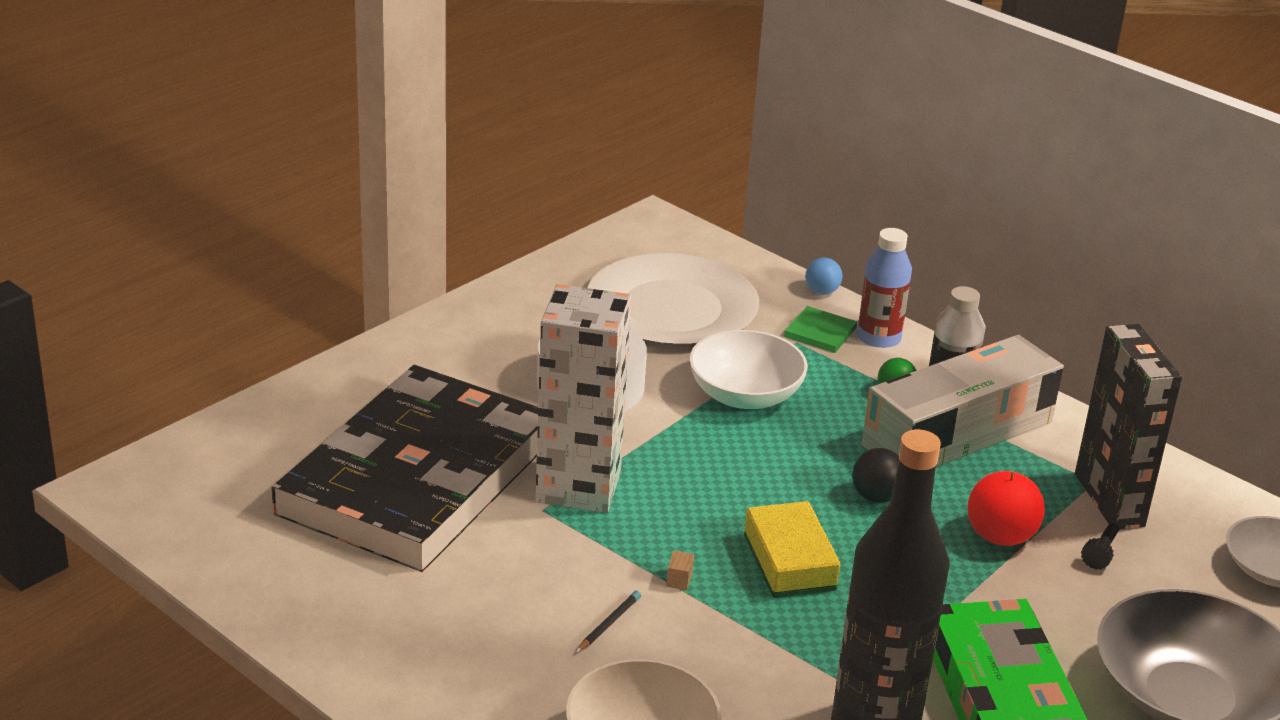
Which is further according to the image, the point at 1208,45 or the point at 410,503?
the point at 1208,45

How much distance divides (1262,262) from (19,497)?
1.810 meters

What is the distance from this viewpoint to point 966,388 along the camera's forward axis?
1.988 m

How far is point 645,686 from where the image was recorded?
167.1cm

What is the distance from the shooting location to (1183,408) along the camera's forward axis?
2.278 metres

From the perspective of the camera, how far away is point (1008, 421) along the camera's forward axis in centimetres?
202.8

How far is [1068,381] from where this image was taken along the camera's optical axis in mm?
2378

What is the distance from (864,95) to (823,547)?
79.4 cm

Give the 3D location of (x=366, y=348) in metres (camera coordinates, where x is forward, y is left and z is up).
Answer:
(2.125, 0.297, 0.012)

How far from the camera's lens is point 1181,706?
171.0 centimetres

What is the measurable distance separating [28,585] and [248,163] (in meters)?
1.424

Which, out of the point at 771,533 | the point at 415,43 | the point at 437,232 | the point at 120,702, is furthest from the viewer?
the point at 437,232

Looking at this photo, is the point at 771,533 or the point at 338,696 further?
the point at 771,533

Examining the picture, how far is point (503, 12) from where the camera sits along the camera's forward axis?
4.941 meters

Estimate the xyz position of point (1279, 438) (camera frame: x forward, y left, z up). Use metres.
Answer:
(2.203, -0.720, -0.088)

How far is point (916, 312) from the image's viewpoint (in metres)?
2.505

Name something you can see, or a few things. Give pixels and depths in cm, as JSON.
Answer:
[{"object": "plate", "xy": [680, 296], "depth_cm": 224.3}, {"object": "tile", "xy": [820, 329], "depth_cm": 219.0}]

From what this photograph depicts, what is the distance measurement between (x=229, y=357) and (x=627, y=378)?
67.18 inches
